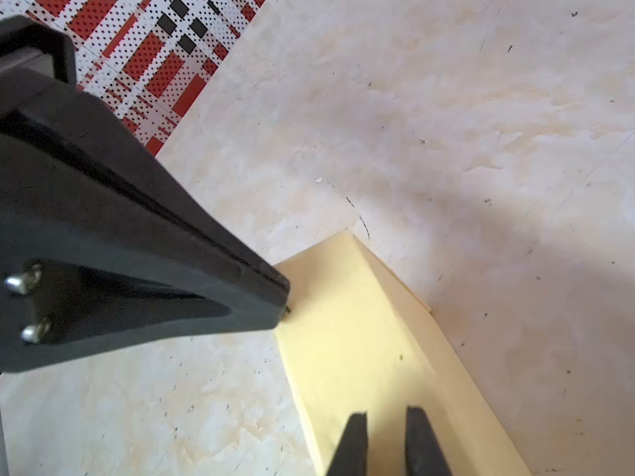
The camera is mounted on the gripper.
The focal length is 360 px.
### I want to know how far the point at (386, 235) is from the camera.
26.1 centimetres

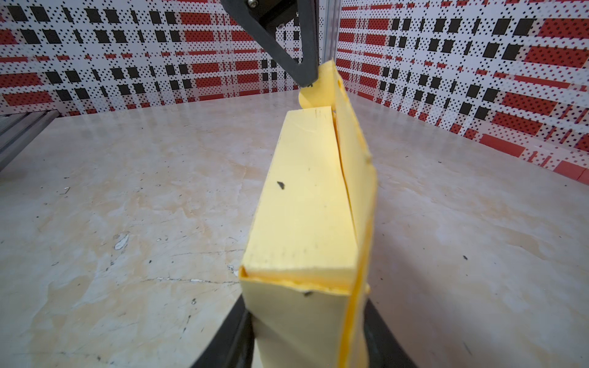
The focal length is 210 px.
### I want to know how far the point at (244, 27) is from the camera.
15.1 centimetres

